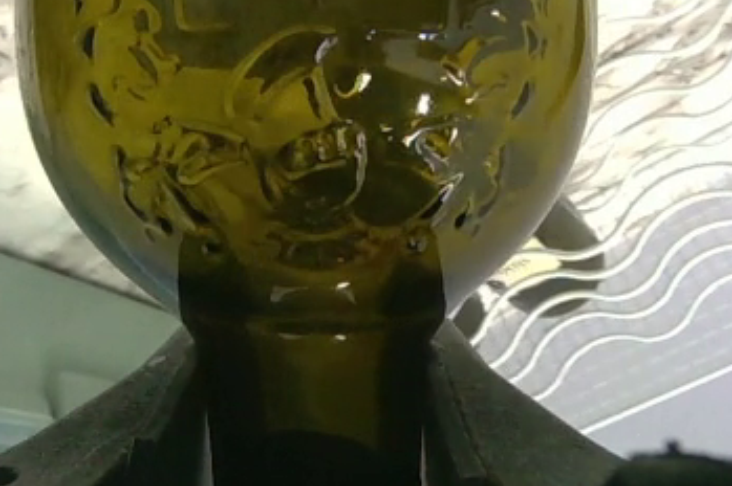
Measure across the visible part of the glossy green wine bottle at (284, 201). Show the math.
Real size ≈ 5.8 cm
Edges: (63, 201), (550, 201)
Apparent size = 550 - 63 = 487 px
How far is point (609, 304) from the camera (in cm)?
59.2
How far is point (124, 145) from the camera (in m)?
0.08
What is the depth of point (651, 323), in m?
0.55
